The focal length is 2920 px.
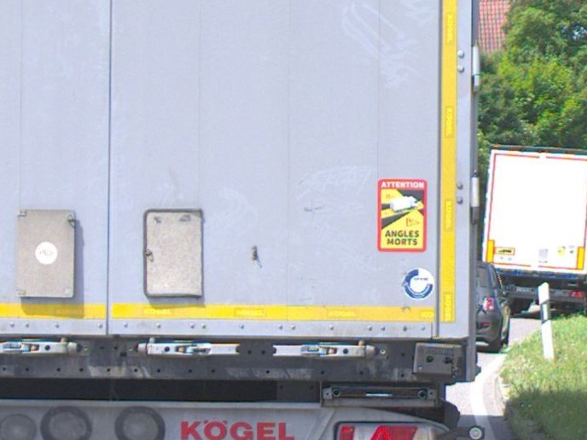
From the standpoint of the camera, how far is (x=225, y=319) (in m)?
10.0

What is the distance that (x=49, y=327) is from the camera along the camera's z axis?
1006 cm

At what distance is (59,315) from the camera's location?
1002 centimetres

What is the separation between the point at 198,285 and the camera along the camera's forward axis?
10311 mm

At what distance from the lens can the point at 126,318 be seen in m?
10.1

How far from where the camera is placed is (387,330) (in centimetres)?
1001
